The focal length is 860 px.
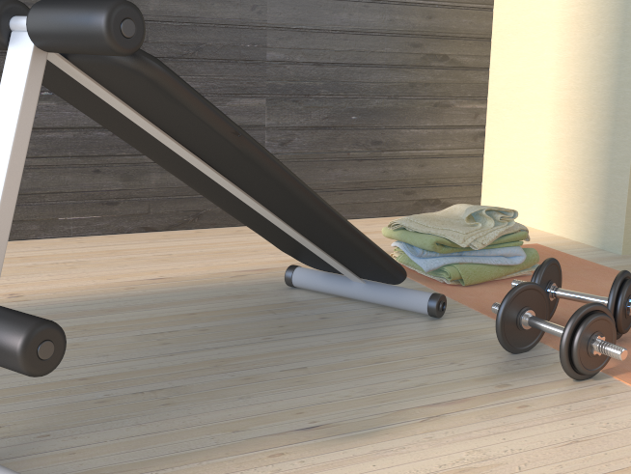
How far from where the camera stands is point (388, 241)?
3.15 metres

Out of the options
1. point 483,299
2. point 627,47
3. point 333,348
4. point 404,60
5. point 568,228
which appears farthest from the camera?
point 404,60

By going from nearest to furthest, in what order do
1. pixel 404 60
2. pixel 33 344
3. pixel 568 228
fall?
pixel 33 344 < pixel 568 228 < pixel 404 60

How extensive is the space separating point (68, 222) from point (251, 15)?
3.29 feet

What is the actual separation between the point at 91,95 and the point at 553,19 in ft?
7.38

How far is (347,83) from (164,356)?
5.82 feet

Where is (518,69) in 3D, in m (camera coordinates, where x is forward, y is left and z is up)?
(3.50, -0.84, 0.69)

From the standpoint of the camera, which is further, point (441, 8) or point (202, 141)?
point (441, 8)

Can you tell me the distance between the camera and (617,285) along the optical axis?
6.64ft

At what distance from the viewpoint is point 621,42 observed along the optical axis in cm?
296

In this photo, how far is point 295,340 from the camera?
2071 millimetres

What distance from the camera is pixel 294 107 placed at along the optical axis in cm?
334

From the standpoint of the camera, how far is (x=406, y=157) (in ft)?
11.8

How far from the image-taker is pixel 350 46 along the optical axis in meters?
3.39

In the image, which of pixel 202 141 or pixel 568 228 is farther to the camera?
pixel 568 228

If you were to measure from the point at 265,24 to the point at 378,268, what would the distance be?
1.43m

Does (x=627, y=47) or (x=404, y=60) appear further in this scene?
(x=404, y=60)

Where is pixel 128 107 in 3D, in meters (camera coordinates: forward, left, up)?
(1.56, 0.33, 0.23)

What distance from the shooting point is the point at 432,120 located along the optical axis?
361cm

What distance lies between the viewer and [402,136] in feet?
11.7

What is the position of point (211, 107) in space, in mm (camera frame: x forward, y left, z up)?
(1506, 180, 226)

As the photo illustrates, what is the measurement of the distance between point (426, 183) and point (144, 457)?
7.87ft

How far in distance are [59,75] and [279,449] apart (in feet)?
2.49
